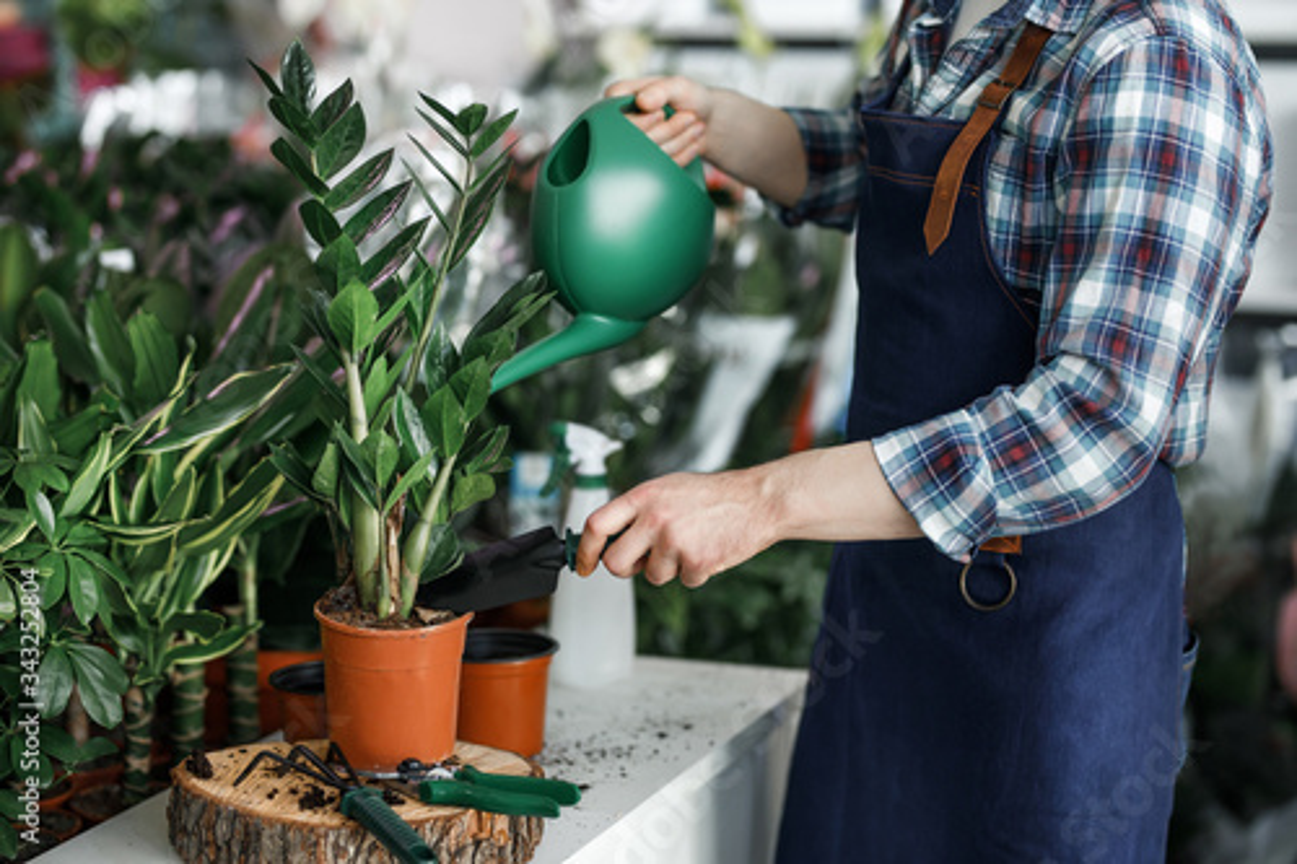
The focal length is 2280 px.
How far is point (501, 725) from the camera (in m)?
2.083
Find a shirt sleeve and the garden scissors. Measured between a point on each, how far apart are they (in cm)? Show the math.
Shirt sleeve: at (1103, 307), depth: about 179.6 cm
Garden scissors: at (483, 790), depth: about 179.7 cm
Difference across the image: about 61.9 cm
Depth difference = 179.7 - 179.6 = 0.1 cm
Total distance = sqrt(difference across the image^2 + depth difference^2) = sqrt(61.9^2 + 0.1^2) = 61.9 cm
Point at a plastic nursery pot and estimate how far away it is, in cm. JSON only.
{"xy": [392, 691], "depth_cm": 183.5}
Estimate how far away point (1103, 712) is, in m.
1.994
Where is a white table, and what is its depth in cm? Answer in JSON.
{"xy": [629, 761], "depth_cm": 211.2}
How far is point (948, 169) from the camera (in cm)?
197.5
